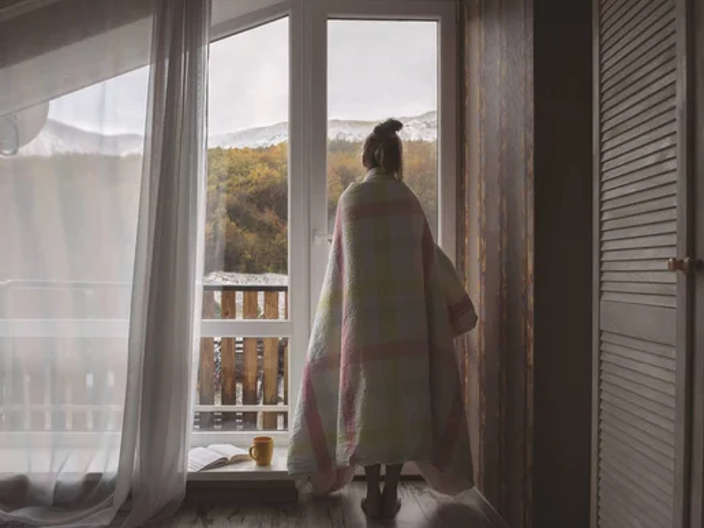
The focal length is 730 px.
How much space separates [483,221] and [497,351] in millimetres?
477

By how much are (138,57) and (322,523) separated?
1.77m

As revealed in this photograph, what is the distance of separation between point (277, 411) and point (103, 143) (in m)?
1.24

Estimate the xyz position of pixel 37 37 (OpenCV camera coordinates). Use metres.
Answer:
(-1.12, -0.81, 2.60)

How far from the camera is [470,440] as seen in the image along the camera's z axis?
273 cm

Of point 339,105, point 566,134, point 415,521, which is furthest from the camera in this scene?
point 339,105

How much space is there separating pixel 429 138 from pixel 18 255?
165 cm

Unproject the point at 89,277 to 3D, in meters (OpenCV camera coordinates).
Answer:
(-0.94, 0.05, 2.60)

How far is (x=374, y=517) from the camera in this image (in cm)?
254

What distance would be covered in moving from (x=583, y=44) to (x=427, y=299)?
949 mm

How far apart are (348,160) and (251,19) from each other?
68 cm

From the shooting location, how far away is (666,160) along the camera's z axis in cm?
147

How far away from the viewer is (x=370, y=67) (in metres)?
3.04

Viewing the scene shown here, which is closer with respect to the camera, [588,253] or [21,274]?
[588,253]

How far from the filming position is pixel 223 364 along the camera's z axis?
116 inches

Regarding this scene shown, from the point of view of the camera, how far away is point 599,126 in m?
1.80

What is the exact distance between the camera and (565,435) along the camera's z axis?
212 cm

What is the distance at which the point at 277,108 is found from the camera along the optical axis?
9.84 feet

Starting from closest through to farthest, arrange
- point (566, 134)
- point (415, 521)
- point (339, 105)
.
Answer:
point (566, 134), point (415, 521), point (339, 105)

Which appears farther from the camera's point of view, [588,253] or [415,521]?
[415,521]

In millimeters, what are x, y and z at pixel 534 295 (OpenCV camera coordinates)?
(518, 89, 2098)

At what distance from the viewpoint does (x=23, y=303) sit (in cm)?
259

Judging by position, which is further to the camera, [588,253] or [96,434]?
[96,434]
